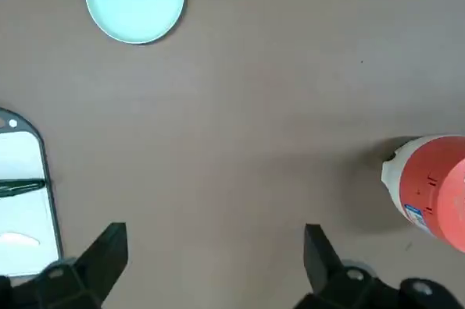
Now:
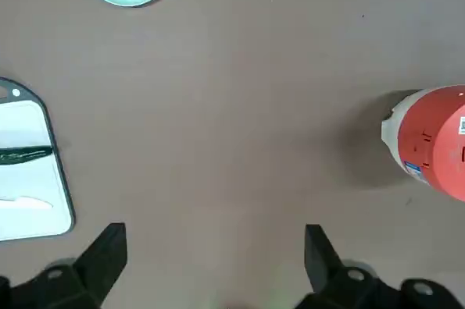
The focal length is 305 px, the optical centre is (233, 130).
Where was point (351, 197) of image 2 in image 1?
[351, 240]
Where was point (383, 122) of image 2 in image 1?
[384, 164]
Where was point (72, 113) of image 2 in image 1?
[69, 146]
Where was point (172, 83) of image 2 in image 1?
[173, 119]
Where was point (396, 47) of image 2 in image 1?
[395, 91]
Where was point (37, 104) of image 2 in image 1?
[33, 136]
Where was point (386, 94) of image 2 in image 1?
[385, 136]
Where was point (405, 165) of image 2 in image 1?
[406, 208]
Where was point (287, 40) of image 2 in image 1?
[290, 81]
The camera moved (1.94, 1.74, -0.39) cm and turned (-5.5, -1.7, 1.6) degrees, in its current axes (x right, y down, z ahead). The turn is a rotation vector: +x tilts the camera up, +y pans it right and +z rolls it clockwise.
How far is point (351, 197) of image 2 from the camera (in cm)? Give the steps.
Match in image 1: (351, 240)
Lens distortion: small
Corrected for the turn = (351, 240) rotated by (5.5, 1.7, -1.6) degrees = (361, 206)
Disparity in x = 361 - 351 = 10 px
Pixels from centre = 361 - 233 = 128 px
Depth = (focal length * move right - pixels from centre * move ahead) / disparity = (305 * 1.94 - 128 * (-0.39)) / 10 = (591.7 - (-49.92)) / 10 = 641.62 / 10 = 64.2 cm
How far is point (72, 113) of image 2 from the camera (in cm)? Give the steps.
Match in image 1: (69, 146)
Lens distortion: small
Corrected for the turn = (69, 146) rotated by (5.5, 1.7, -1.6) degrees = (81, 121)
Disparity in x = 81 - 72 = 9 px, too small to triangulate
Estimated depth ~ 62.1 cm
